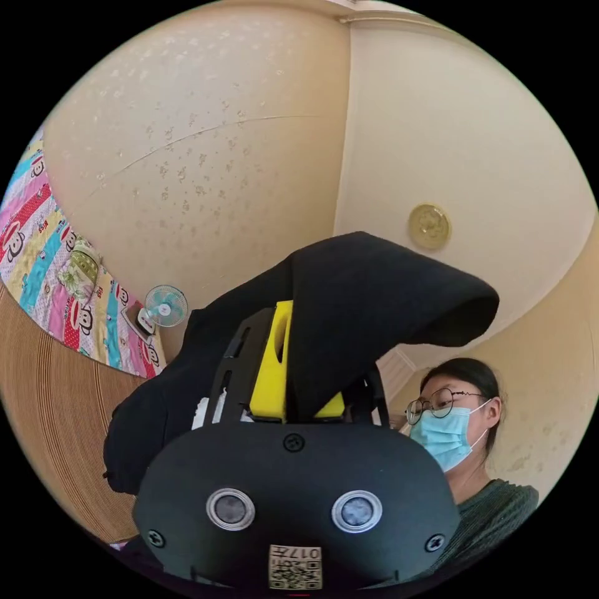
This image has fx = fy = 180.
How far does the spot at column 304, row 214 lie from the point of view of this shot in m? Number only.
1.68
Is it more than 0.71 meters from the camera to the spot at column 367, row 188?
yes
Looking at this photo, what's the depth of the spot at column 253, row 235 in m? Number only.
1.49
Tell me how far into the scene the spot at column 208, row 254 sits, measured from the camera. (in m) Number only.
1.33
